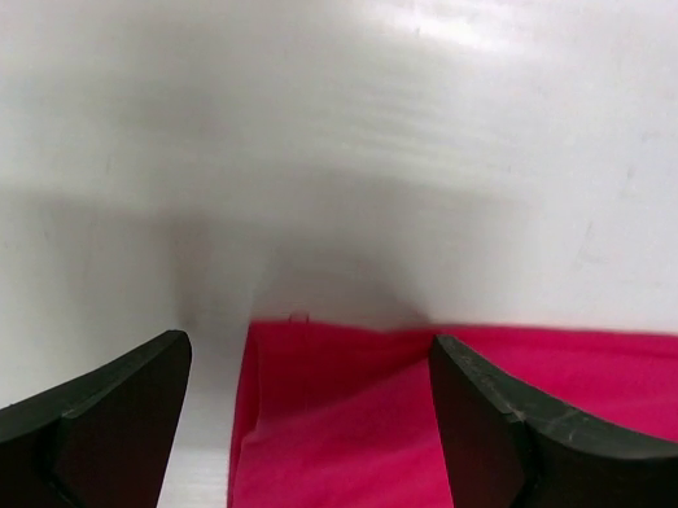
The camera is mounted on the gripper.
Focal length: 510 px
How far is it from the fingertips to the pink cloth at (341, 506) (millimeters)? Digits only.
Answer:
90
